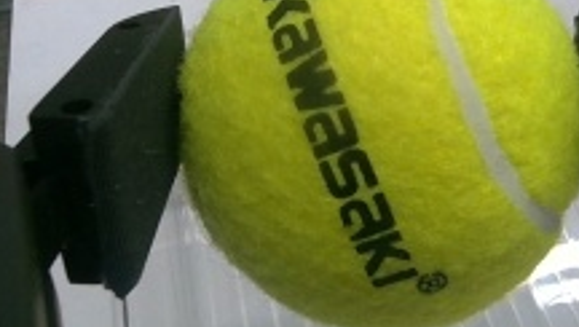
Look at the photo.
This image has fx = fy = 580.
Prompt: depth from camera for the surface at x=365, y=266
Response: It's 0.088 metres away.

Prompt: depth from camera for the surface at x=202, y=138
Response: It's 0.096 metres away.

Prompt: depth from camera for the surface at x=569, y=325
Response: It's 0.202 metres away.

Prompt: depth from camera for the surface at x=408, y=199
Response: It's 0.083 metres away.

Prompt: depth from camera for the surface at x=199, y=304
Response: It's 0.215 metres away.

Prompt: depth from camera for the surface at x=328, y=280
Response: It's 0.092 metres away.

